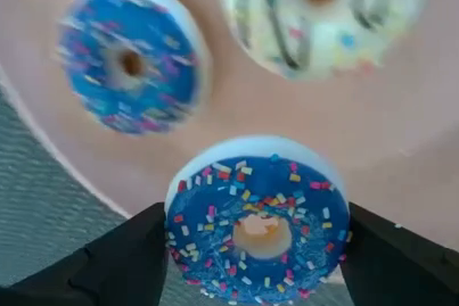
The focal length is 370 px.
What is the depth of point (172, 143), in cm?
13.8
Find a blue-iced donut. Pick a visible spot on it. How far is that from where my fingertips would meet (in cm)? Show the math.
Where the fingertips would meet: at (255, 221), depth ≈ 11.0 cm
Blue-iced donut: at (133, 51), depth ≈ 11.1 cm
Forward = object depth − fingertip depth = 11.1 − 11.0 = 0.1 cm
Right of the fingertips ≈ -3.7 cm
Down from the fingertips ≈ -5.1 cm
Total distance = √(forward² + right² + down²) = √(0.1² + (-3.7)² + (-5.1)²) = 6.3 cm
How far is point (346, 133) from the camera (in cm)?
12.1
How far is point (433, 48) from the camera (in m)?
0.103
